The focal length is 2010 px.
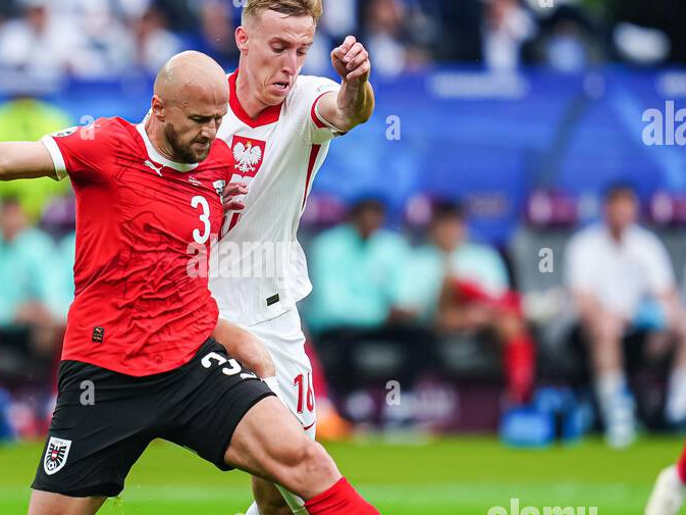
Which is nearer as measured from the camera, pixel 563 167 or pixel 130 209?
pixel 130 209

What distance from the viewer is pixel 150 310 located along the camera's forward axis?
738 centimetres

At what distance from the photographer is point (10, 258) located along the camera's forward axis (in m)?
18.3

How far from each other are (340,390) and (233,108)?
10658mm

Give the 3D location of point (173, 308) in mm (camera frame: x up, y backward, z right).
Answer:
(-189, -7436, -628)

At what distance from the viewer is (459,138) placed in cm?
1871

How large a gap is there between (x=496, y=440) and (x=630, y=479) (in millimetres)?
3921

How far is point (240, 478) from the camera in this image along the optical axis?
1579cm

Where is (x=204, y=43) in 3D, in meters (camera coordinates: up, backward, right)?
(2.07, -19.45, -1.34)

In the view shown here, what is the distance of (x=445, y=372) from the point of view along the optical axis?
18.8 metres

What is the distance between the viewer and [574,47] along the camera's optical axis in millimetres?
20249

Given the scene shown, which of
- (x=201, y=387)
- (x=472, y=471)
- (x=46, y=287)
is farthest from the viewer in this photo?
(x=46, y=287)

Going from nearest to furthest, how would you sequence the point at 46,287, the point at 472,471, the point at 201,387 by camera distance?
the point at 201,387
the point at 472,471
the point at 46,287

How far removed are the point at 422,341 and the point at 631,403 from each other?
2005 mm

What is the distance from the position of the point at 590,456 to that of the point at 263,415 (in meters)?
10.00

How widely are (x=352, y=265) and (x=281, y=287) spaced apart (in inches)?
401

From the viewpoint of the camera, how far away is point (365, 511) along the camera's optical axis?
7.24 metres

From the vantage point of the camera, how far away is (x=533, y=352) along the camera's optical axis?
18.6 metres

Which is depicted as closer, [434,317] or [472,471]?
[472,471]

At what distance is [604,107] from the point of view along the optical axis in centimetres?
1873

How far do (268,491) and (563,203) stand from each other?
1099 centimetres

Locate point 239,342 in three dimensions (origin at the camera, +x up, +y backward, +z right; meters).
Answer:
(-0.33, -7.82, -0.41)

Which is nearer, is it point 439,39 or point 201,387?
point 201,387
